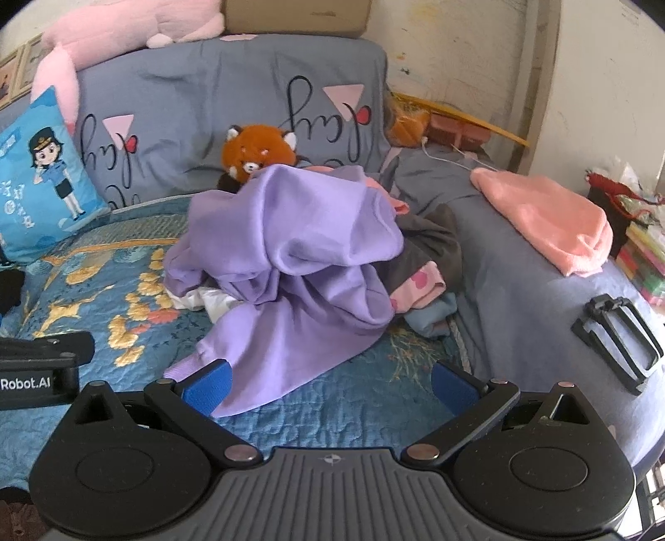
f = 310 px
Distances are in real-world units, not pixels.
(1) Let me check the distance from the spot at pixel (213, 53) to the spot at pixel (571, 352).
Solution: about 900 millimetres
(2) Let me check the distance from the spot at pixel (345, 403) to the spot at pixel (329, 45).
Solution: about 786 millimetres
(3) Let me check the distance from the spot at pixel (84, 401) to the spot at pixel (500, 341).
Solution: about 383 millimetres
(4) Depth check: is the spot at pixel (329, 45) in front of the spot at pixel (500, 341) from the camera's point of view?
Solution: no
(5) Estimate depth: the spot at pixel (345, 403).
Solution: about 344 millimetres
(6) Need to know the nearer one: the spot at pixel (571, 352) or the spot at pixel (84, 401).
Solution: the spot at pixel (84, 401)
